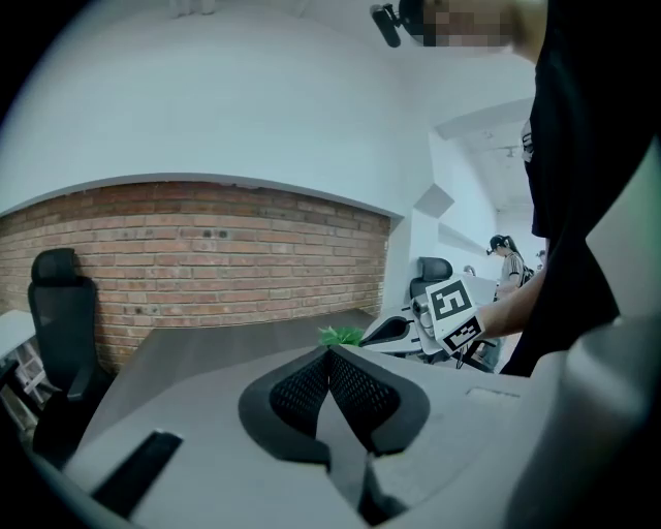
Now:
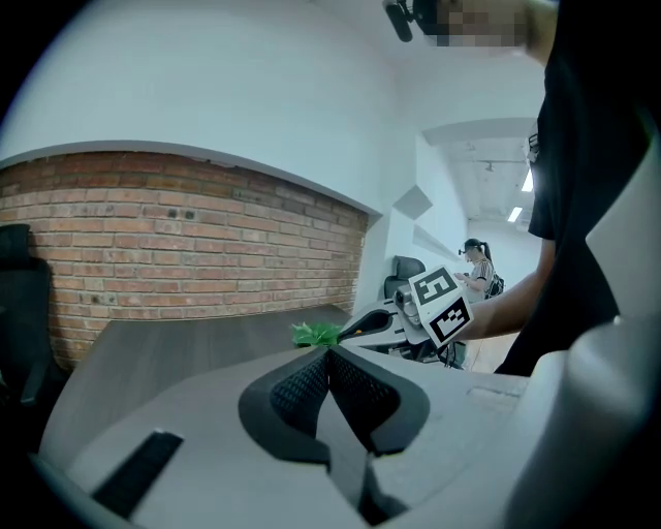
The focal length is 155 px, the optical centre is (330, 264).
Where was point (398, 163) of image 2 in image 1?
[414, 164]
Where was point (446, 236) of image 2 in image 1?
[474, 230]
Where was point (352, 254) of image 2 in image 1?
[377, 258]
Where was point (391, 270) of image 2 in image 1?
[417, 271]
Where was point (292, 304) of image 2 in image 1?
[320, 309]
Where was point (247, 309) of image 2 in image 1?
[278, 315]
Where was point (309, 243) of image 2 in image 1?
[333, 251]
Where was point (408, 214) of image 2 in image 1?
[430, 213]
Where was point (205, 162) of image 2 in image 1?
[231, 186]
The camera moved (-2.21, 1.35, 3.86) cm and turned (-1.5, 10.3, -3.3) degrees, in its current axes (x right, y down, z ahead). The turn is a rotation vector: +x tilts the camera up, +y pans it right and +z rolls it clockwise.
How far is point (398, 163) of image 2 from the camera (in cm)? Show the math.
In image 1: (414, 164)
Lens distortion: too large to triangulate
Estimated depth ≈ 91.6 cm
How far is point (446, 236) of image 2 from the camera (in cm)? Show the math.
In image 1: (474, 230)
Lens distortion: too large to triangulate
Estimated depth ≈ 216.9 cm
